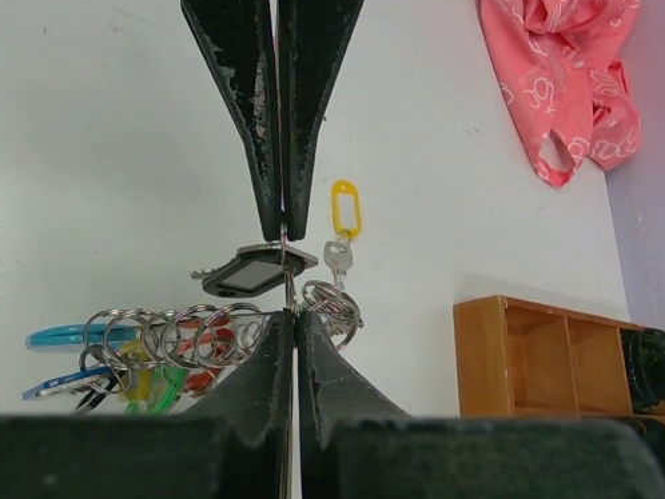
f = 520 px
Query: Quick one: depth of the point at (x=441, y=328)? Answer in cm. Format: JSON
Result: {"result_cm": 44}
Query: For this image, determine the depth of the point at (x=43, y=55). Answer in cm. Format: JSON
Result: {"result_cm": 31}
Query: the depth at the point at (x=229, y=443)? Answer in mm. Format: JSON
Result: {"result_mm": 37}
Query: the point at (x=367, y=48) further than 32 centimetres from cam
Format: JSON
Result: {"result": true}
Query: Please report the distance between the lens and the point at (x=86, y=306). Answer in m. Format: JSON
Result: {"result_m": 0.28}
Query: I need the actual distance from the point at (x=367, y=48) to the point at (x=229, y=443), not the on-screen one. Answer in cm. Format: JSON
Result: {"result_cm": 49}
